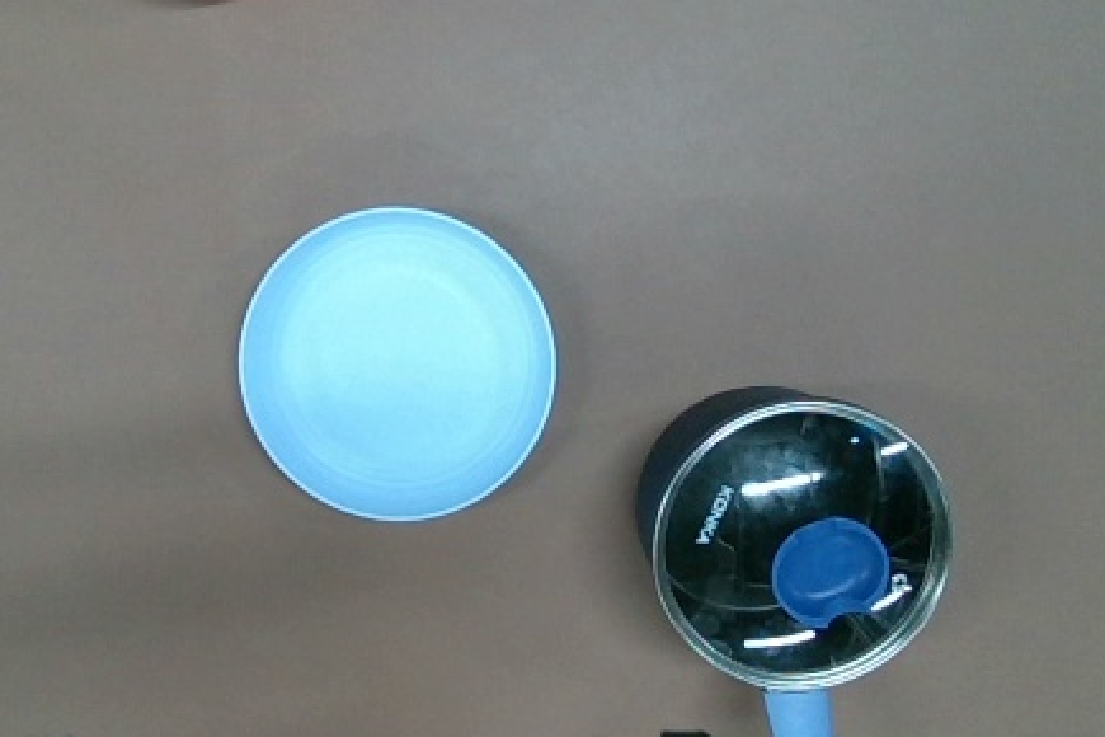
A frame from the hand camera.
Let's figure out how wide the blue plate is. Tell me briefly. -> That'd be about 7.9 inches.
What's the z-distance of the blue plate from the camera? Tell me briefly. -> It's 25.3 inches away.
